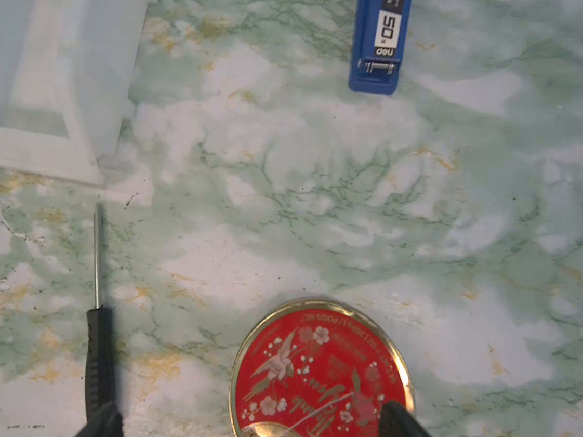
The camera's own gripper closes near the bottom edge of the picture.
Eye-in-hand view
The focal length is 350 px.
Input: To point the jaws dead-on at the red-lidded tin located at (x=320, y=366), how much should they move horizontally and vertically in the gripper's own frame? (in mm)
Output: Right by 44 mm, then down by 61 mm
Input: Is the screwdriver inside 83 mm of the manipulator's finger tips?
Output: No
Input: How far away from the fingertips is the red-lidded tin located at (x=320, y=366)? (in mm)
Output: Approx. 105 mm
